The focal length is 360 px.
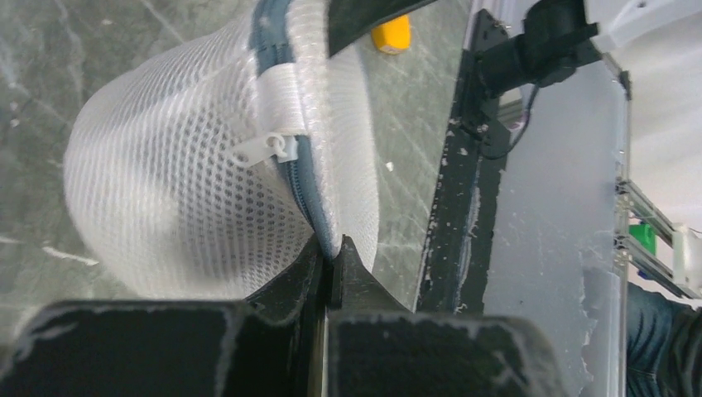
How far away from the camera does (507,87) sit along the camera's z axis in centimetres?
47.6

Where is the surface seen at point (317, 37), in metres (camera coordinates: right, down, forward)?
(-0.011, -0.054, 0.118)

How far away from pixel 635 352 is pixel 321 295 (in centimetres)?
101.7

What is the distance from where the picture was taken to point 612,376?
0.630 m

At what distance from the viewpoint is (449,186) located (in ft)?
1.444

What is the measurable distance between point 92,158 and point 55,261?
0.129 metres

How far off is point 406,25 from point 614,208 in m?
0.606

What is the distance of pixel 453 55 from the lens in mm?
475

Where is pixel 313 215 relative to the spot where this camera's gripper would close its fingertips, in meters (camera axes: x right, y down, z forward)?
(-0.006, -0.013, -0.033)

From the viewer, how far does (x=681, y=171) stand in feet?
2.989

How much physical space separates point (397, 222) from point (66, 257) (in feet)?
0.936

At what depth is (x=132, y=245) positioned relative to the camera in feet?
0.482

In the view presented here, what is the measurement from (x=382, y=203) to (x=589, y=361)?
500 millimetres

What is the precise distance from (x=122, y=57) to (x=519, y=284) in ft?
1.715

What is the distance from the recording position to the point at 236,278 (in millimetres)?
149

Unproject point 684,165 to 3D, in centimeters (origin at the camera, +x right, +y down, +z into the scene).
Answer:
(85.3, -8.9, 90.2)

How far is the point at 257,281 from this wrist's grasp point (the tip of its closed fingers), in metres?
0.037

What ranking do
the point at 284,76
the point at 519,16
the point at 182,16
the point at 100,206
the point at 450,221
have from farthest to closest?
the point at 519,16 → the point at 450,221 → the point at 182,16 → the point at 100,206 → the point at 284,76

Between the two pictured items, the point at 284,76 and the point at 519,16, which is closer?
the point at 284,76

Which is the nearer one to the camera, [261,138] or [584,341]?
[261,138]

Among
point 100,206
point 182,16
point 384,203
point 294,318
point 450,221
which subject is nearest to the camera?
point 294,318

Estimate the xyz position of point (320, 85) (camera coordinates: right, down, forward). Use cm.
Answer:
(-0.9, -3.7, 11.5)

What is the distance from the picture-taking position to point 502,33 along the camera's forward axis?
535 mm

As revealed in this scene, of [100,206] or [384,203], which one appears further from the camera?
[384,203]

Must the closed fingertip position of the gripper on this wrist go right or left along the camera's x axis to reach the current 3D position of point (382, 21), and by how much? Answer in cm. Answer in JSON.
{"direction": "right", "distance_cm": 2.0}

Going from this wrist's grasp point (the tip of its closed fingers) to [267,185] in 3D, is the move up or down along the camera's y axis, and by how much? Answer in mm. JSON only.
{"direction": "up", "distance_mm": 23}

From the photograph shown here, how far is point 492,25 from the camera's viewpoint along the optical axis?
52.3cm
